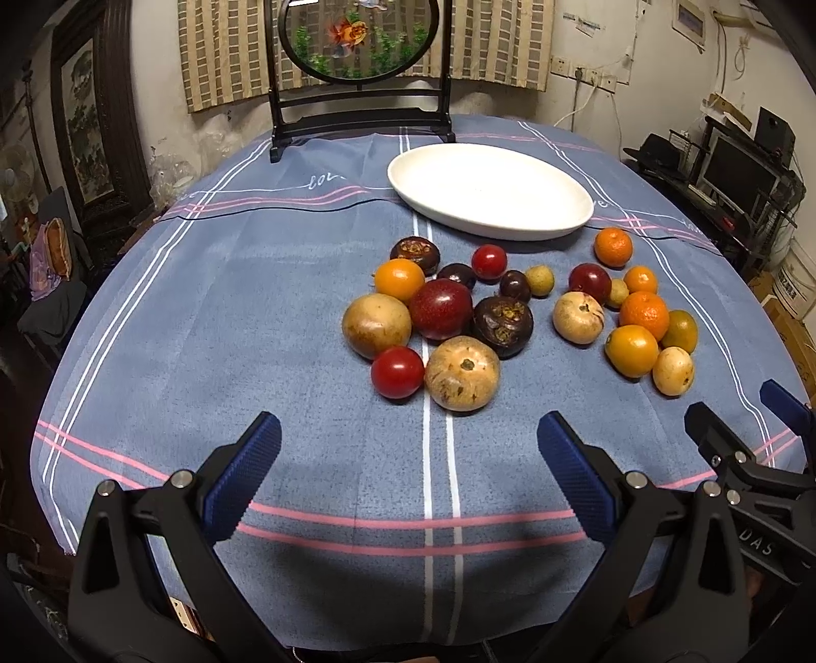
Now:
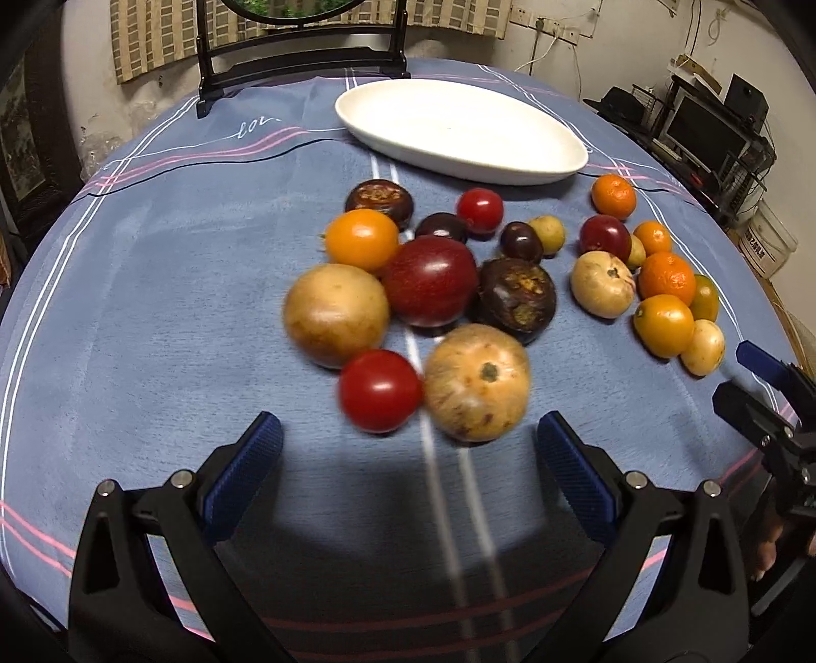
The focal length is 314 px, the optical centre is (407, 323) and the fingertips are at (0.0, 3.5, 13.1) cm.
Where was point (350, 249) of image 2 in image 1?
[390, 285]
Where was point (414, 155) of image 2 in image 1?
[445, 218]
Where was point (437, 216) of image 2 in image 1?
[454, 265]
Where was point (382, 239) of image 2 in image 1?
[412, 280]
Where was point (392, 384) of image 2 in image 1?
[405, 366]
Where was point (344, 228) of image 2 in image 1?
[387, 271]
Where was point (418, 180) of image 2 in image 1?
[447, 237]
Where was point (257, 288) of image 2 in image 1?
[325, 306]
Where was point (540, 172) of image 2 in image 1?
[543, 230]
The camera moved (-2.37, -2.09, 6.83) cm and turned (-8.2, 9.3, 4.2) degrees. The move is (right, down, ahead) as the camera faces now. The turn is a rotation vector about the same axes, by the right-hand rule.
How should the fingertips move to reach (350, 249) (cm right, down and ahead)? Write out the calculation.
Match in image 1: (390, 285)
Lens distortion: too large to triangulate
Depth by eye ≈ 14.3 cm
Right of the camera ≈ -2.7 cm
Down from the camera ≈ -3.5 cm
From the fingertips = (right, down, depth) - fingertips = (-2.7, -3.5, 14.3) - (0.0, 3.5, 13.1) = (-2.7, -7.0, 1.2) cm
If I closed now, would that point be between the fingertips? no
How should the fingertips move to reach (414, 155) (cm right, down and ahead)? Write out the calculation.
Match in image 1: (445, 218)
Lens distortion: significant, but it mostly cancels in the depth
Without the rotation = (445, 218) rotated by (8.2, -9.3, -4.2) degrees = (385, 165)
Disparity in x = 385 - 414 = -29 px
Pixels from centre = 385 - 407 = -22 px
Depth = (focal length · move right - pixels from centre · move ahead) / disparity = (314 · (-2.37) - (-22) · 6.83) / (-29) = (-744.18 - (-150.26)) / (-29) = -593.92 / (-29) = 20.5 cm
Right of the camera ≈ 0.5 cm
Down from the camera ≈ -12.2 cm
From the fingertips = (right, down, depth) - fingertips = (0.5, -12.2, 20.5) - (0.0, 3.5, 13.1) = (0.5, -15.7, 7.4) cm
If I closed now, would that point be between the fingertips? no
